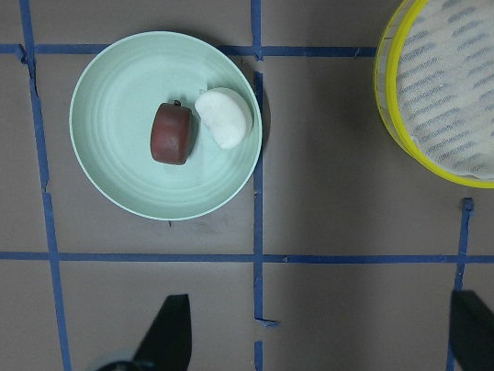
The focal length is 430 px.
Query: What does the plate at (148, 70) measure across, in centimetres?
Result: 19.6 centimetres
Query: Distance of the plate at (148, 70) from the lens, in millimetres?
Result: 448 millimetres
